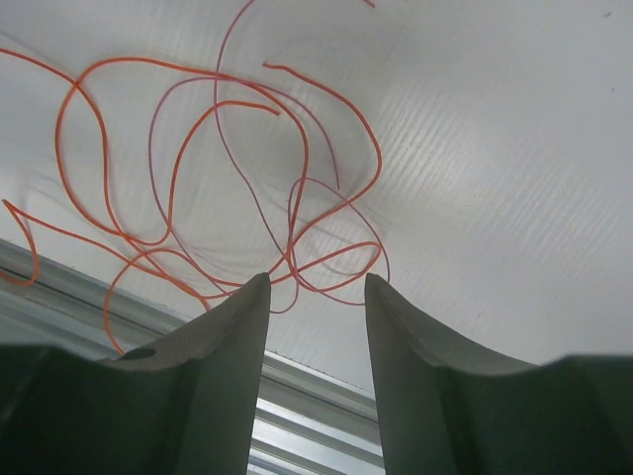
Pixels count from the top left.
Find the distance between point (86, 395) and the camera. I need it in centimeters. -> 4.0cm or so.
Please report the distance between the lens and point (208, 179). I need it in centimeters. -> Close to 23.2cm.
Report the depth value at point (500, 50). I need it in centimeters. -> Roughly 20.3cm.
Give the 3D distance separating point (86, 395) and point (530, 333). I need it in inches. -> I get 11.1in.
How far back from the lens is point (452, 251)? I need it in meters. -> About 0.241m.
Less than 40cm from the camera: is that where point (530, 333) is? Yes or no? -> yes
